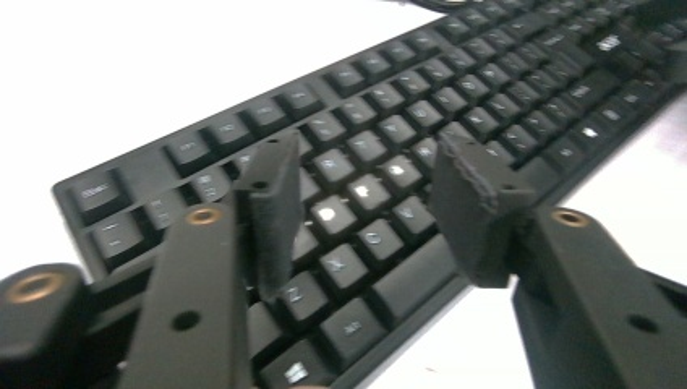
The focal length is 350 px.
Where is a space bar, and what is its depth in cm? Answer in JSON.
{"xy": [407, 287], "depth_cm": 13.3}
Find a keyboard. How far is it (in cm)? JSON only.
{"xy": [514, 76], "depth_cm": 19.9}
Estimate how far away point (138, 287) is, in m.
0.07
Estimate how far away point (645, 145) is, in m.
0.21
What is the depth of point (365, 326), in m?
0.12
